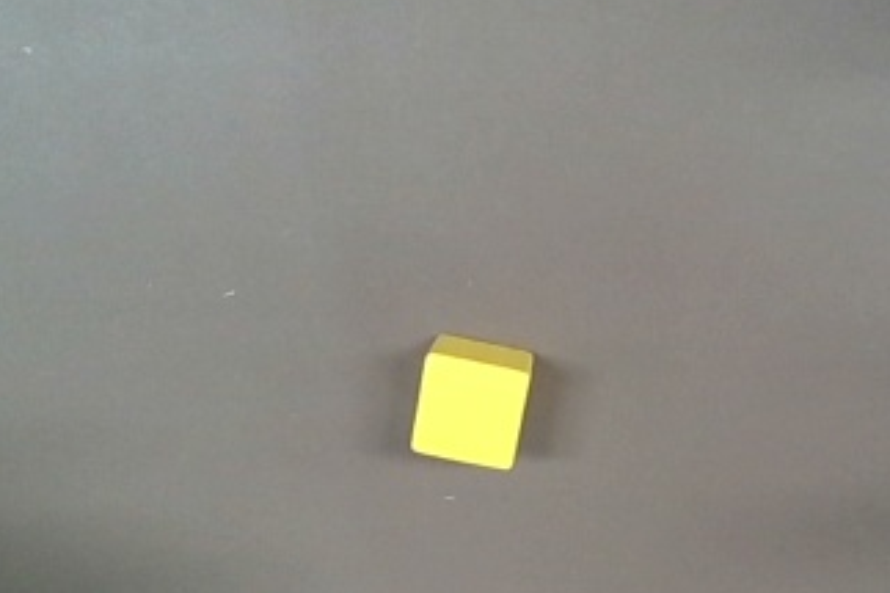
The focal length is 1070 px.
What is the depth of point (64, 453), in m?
0.56
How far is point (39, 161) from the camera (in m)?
0.52
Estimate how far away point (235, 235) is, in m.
0.53
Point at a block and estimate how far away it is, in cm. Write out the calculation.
Position in the image: (472, 401)
Endpoints: (461, 461), (481, 347)
Span in pixels = sqrt((481 - 461)**2 + (461 - 347)**2) = 116 px
Physical span ~ 5.5 cm
Distance from the camera = focal length * physical span / span in pixels = 1070 * 5.5 / 116 = 50.7 cm
